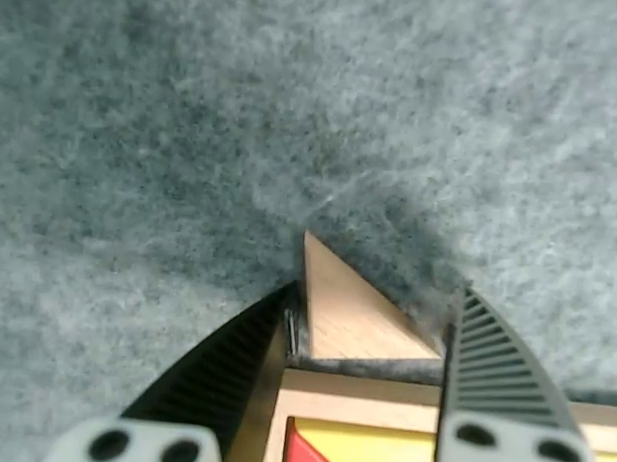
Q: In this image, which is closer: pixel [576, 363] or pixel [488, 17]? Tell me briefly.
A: It's pixel [488, 17].
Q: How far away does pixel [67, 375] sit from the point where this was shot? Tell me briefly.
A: Somewhere near 129 mm.
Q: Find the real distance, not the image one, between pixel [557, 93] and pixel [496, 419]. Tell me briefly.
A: Best guess: 73 mm.
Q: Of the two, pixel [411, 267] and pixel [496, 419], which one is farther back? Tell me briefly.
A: The more distant is pixel [411, 267].
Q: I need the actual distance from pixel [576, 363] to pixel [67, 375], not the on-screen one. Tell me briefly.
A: Somewhere around 145 mm.
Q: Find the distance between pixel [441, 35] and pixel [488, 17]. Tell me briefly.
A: 10 mm
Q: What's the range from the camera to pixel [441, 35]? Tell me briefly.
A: About 98 mm.
